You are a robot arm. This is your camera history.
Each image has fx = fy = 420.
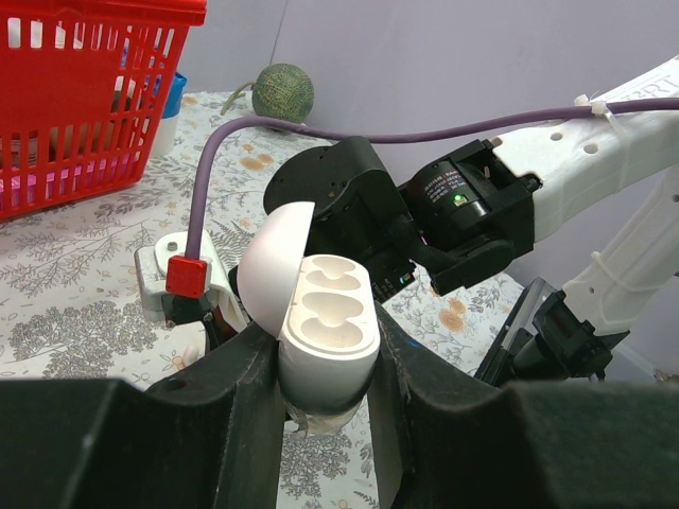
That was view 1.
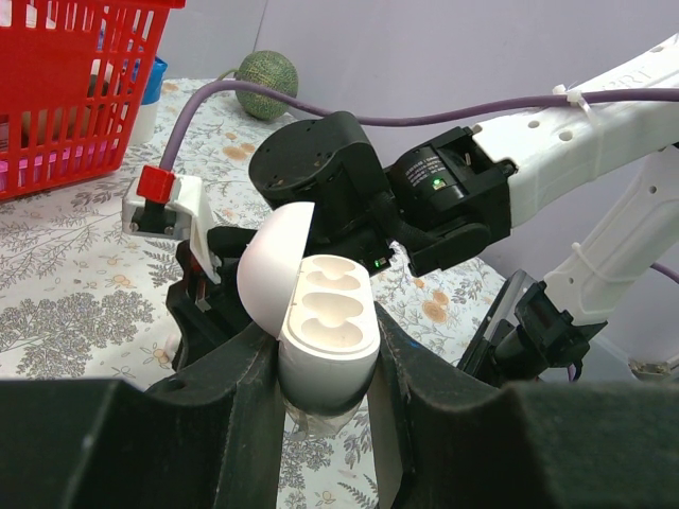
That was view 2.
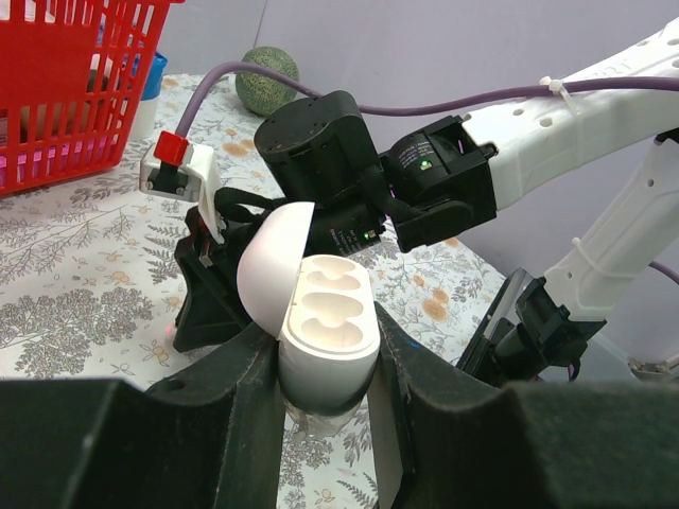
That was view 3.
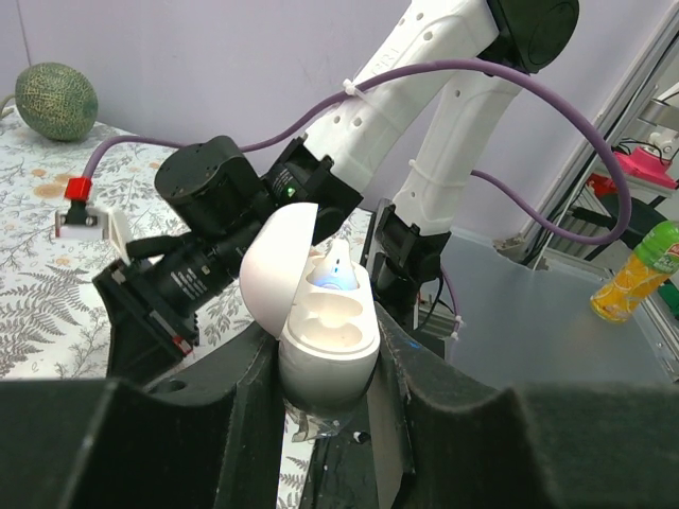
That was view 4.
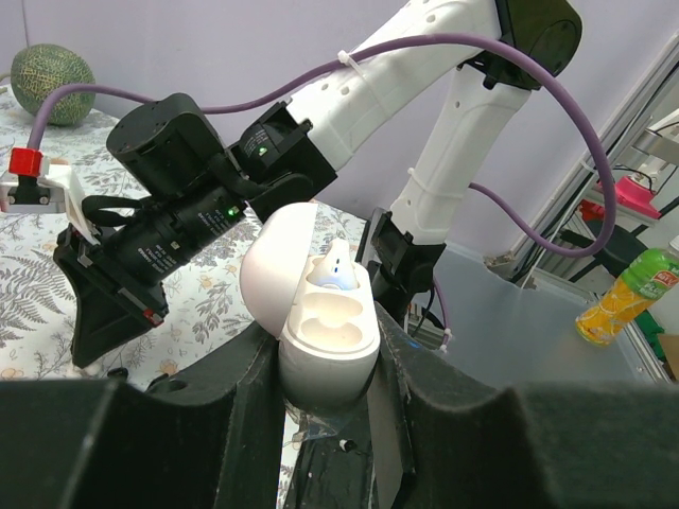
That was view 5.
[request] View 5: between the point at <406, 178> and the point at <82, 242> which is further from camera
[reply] the point at <406, 178>
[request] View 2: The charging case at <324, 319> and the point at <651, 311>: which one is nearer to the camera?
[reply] the charging case at <324, 319>
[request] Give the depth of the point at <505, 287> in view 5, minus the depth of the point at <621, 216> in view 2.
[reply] 39.2 cm
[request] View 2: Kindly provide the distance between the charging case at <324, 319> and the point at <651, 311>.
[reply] approximately 81.1 cm
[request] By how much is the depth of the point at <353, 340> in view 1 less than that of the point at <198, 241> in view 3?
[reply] 19.8 cm
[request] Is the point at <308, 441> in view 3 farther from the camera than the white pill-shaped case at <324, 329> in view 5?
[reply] yes
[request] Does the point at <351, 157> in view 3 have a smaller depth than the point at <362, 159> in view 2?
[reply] no
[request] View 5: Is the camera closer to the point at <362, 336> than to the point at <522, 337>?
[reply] yes
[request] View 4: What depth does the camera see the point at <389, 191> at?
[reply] approximately 83.1 cm
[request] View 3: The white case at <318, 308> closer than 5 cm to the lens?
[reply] no
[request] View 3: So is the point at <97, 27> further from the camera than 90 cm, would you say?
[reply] no
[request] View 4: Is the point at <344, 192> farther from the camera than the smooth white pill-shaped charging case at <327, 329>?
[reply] yes
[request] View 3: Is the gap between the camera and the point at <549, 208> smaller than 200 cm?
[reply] yes
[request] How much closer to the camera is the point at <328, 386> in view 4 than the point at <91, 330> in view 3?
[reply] 27.1 cm
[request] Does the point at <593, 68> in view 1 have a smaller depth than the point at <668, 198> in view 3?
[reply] no
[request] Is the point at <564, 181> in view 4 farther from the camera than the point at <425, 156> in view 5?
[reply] yes
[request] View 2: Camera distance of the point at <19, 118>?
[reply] approximately 37.2 cm
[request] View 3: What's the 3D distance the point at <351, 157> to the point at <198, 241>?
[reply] approximately 12.5 cm
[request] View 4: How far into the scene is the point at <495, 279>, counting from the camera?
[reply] approximately 73.4 cm
